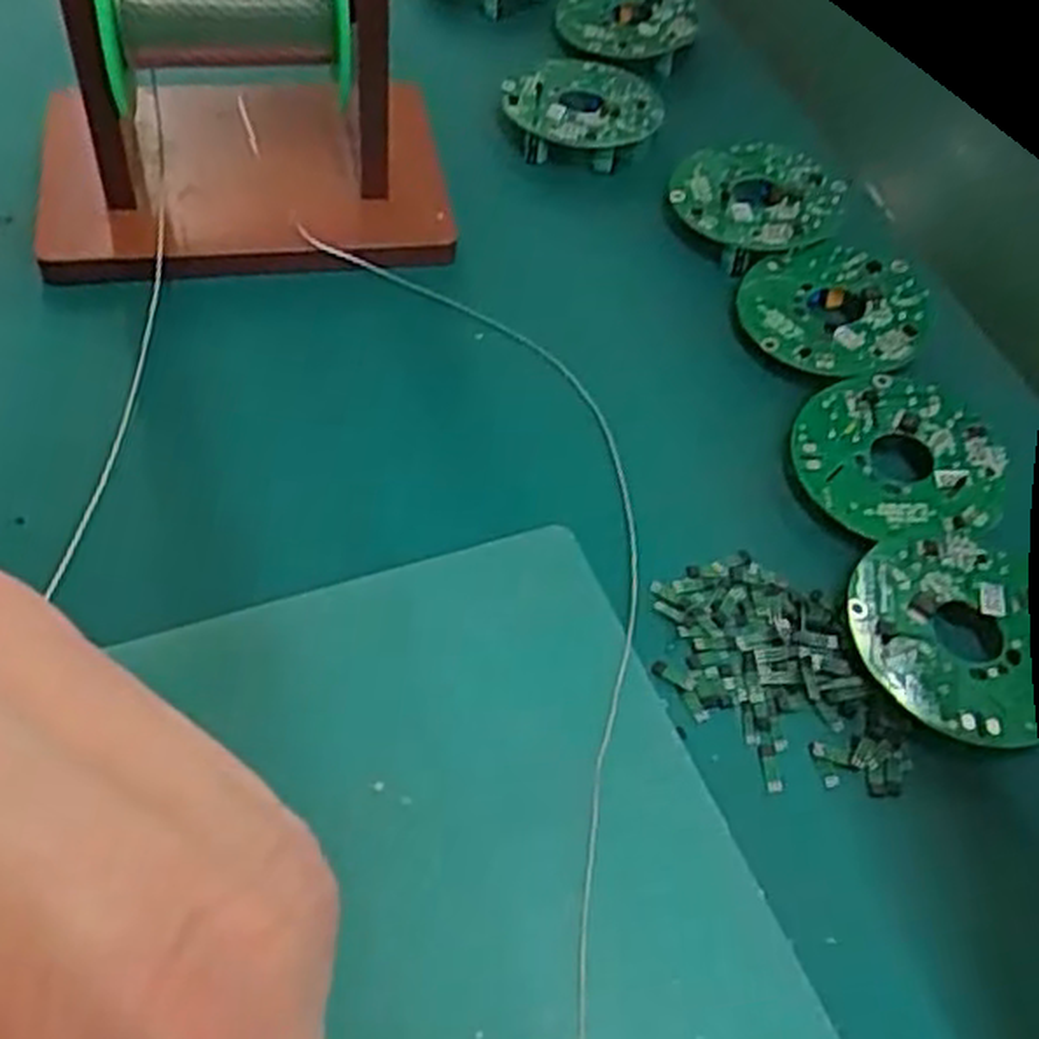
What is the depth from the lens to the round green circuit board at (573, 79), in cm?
43.3
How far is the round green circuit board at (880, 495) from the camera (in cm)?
32.3
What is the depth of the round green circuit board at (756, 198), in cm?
39.8
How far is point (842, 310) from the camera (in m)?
0.358
